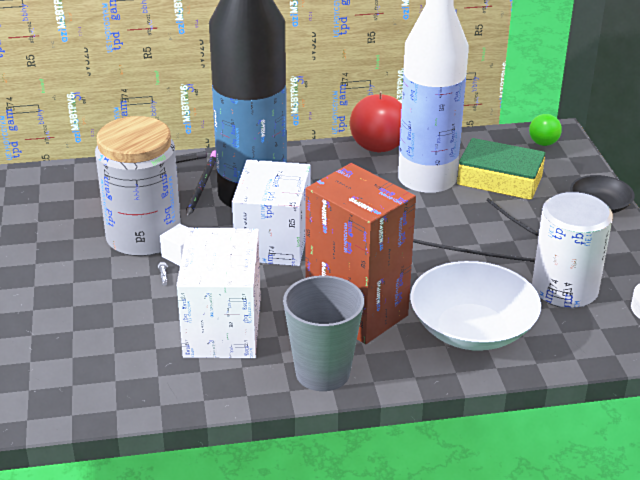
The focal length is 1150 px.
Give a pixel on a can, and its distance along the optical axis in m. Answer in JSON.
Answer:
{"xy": [571, 249], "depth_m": 1.220}

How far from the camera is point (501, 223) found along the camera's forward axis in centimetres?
140.4

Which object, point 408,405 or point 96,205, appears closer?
point 408,405

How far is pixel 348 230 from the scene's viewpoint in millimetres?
1156

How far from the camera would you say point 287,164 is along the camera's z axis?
1.355 m

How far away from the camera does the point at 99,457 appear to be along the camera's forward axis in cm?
111.8

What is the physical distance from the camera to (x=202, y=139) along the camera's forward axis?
1.929 m

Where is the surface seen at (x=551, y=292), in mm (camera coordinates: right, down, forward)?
(254, 58, 1262)

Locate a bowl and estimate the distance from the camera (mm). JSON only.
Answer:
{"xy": [475, 304], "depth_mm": 1268}

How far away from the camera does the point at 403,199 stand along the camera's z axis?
116.0cm

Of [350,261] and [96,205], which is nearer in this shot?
[350,261]

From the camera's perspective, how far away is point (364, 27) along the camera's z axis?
1860 millimetres

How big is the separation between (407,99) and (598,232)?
0.314 m

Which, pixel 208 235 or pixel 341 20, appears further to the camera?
pixel 341 20

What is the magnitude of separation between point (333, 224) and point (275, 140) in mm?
243

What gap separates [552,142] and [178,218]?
0.523 m

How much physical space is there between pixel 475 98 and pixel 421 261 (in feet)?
2.307

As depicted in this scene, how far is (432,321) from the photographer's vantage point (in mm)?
1236

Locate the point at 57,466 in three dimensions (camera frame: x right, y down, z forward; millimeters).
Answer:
(-512, 442, 2247)
